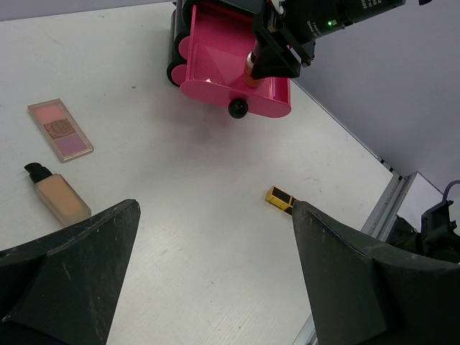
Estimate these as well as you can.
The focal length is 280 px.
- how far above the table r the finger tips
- 10.0 inches
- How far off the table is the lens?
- 15.0 inches
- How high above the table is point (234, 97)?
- 4.6 inches
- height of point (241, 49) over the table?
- 5.0 inches
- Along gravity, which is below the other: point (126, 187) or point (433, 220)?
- point (126, 187)
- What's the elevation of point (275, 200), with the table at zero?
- 0.6 inches
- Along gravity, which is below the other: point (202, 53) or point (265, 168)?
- point (265, 168)
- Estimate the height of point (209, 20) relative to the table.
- 5.6 inches
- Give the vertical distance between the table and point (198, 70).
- 4.2 inches
